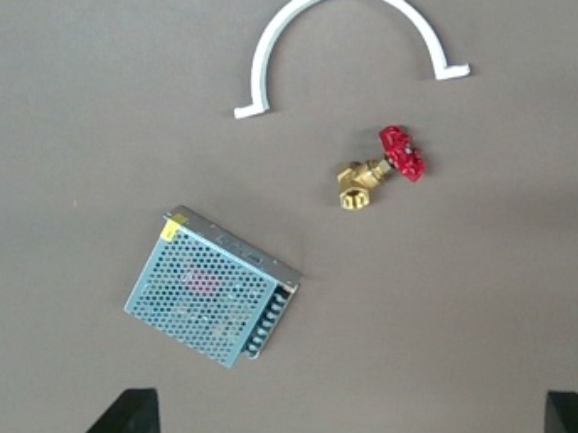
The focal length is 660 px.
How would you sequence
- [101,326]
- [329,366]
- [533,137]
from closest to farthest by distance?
[533,137] < [329,366] < [101,326]

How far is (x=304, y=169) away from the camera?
58.5 centimetres

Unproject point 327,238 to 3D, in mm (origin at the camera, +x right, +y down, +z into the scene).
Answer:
(37, 20, 597)

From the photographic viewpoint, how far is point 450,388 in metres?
0.609

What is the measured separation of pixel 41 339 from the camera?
0.688 metres

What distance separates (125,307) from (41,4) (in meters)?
0.276

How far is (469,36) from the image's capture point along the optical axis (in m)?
0.522

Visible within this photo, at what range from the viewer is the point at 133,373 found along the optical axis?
676 mm

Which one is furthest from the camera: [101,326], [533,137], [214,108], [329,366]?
[101,326]

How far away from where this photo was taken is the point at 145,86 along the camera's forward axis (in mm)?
597

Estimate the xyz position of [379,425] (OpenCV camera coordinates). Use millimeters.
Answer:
(89, 201, 635)

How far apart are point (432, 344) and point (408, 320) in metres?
0.032

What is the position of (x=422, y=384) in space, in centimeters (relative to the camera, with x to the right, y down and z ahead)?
(12.6, 15.9, 61.4)

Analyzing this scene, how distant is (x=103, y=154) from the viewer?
0.623 metres

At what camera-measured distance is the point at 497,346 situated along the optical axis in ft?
1.927

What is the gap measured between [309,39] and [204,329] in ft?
0.901

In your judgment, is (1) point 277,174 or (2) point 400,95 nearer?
(2) point 400,95

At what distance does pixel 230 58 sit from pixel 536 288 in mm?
339

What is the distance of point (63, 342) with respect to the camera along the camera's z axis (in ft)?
2.245

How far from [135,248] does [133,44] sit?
0.187 m

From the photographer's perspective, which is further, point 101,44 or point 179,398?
point 179,398

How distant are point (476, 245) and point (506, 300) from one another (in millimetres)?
60

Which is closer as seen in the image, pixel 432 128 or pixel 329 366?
pixel 432 128
